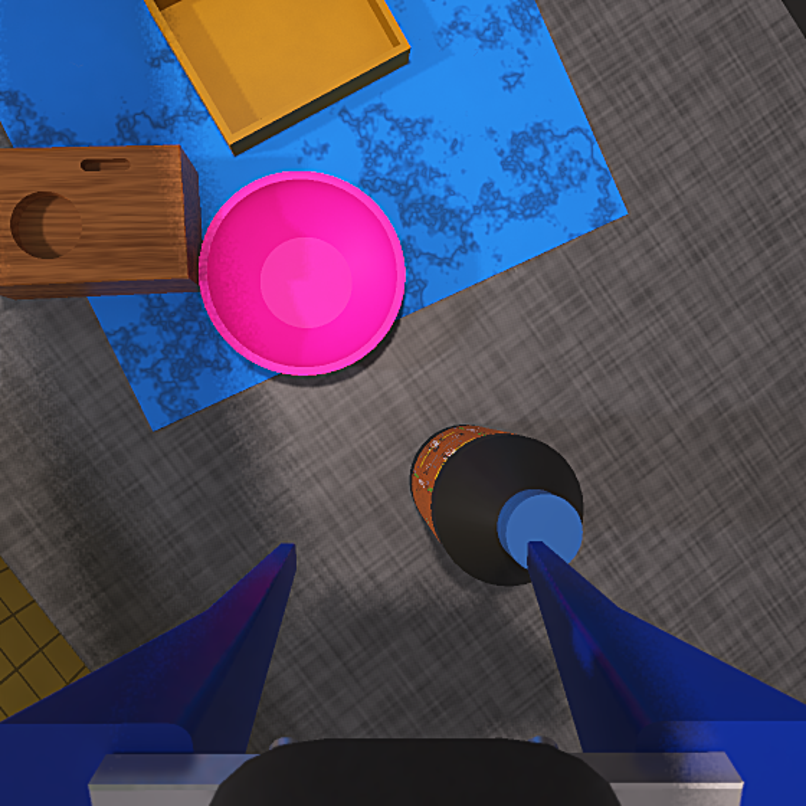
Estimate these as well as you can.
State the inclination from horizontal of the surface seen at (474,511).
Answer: 54 degrees.
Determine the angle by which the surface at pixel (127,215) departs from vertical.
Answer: 90 degrees.
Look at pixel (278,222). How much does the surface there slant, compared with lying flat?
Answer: 39 degrees.
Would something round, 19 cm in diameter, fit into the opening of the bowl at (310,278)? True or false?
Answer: False.
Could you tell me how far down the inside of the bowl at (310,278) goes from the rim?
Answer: 3 cm.
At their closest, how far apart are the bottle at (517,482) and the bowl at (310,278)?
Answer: 6 cm.
